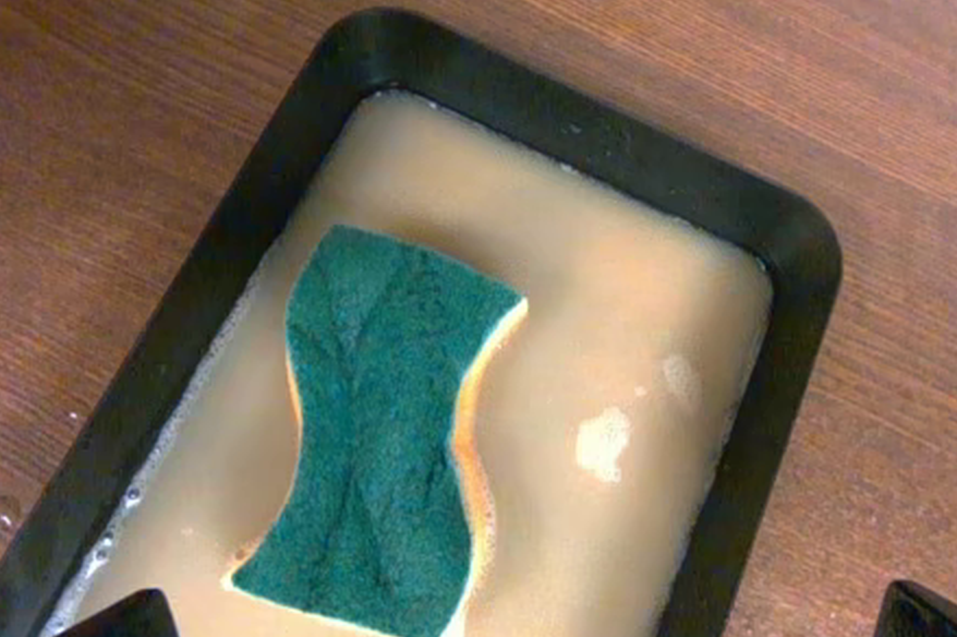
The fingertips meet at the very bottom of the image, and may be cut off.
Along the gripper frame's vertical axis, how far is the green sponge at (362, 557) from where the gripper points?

Down by 2.5 inches

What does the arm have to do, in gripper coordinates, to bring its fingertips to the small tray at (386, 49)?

Left by 2.0 inches, up by 2.6 inches, forward by 8.2 inches

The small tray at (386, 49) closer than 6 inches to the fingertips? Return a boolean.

False

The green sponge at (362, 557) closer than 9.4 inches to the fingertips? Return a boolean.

True

